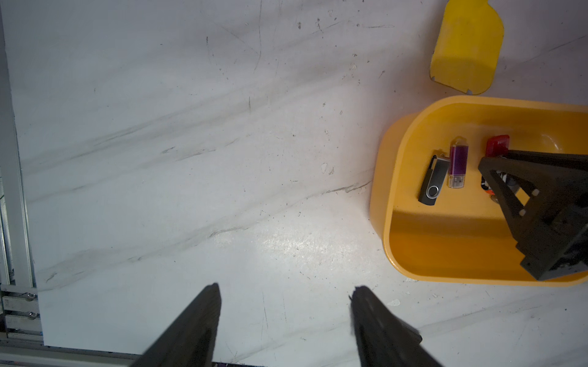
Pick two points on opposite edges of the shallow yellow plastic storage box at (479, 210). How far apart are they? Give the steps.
Physical size: about 16.8 cm
Opposite edges: (477, 283), (483, 97)
Size in pixels = sqrt((483 - 477)^2 + (283 - 97)^2) = 186 px
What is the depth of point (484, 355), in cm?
31.5
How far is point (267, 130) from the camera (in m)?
0.235
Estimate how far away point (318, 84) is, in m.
0.226
